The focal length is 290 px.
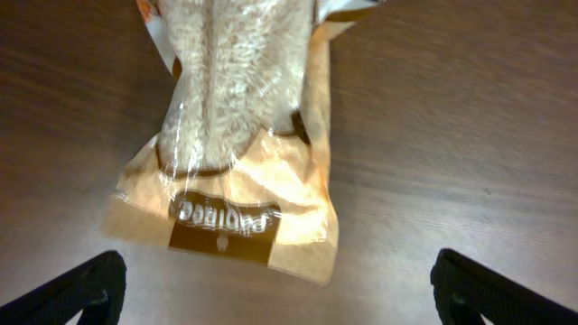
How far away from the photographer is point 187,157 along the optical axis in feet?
0.52

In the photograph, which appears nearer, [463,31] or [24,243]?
[463,31]

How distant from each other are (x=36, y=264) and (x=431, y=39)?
1.041 feet

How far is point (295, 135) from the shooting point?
6.38 inches

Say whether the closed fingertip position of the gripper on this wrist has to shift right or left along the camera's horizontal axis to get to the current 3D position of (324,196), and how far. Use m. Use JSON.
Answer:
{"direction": "right", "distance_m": 0.022}

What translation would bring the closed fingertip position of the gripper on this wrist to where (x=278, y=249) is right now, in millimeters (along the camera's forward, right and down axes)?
(100, -7, 24)

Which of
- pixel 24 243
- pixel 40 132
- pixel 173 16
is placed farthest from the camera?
pixel 24 243

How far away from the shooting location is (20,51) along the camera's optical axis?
0.16 meters

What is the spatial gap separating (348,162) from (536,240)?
0.555 feet

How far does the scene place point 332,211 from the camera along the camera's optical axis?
0.19 m

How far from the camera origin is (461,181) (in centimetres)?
20.4

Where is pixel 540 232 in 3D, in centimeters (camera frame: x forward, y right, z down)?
(22.4, 19.4, 5.4)

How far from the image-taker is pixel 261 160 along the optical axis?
0.16m

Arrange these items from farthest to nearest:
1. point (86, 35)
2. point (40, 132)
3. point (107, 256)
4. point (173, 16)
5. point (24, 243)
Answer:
1. point (24, 243)
2. point (40, 132)
3. point (86, 35)
4. point (173, 16)
5. point (107, 256)

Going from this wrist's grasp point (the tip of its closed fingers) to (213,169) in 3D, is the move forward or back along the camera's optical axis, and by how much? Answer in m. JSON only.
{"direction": "forward", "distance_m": 0.066}

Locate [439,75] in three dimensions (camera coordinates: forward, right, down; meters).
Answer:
(0.175, 0.090, -0.053)

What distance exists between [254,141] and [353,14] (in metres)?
0.08

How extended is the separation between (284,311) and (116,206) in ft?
0.52

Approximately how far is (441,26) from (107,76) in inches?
7.64

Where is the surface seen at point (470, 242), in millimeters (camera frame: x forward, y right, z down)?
(226, 141, 62)

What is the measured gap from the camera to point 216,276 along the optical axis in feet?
0.76

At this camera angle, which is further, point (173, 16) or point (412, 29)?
point (412, 29)

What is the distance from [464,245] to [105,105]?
272 millimetres

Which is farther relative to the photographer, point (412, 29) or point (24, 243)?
point (24, 243)

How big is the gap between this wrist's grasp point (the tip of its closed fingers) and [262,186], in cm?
7.7

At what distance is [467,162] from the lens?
199mm

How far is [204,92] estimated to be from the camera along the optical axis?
149 millimetres
